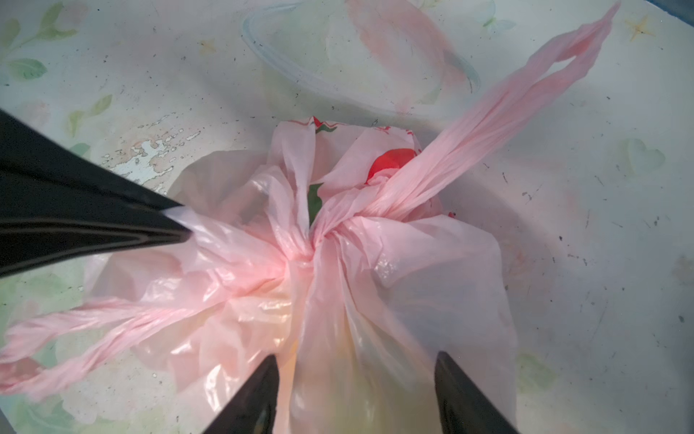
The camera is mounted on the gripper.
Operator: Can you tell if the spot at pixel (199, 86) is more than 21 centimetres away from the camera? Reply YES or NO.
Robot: YES
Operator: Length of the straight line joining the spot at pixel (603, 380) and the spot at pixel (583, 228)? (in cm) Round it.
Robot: About 12 centimetres.
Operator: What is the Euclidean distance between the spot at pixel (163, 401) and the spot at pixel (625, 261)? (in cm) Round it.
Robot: Estimated: 43 centimetres.
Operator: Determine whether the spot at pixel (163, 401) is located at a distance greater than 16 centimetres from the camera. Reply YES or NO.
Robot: YES
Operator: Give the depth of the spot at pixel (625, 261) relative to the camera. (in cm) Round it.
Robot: Approximately 22 centimetres.
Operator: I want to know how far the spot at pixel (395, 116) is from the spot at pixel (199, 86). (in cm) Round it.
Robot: approx 23 centimetres
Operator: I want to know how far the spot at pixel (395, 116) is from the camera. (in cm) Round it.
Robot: The depth is 26 centimetres.
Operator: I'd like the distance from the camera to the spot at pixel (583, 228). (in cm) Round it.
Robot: About 23 centimetres from the camera.
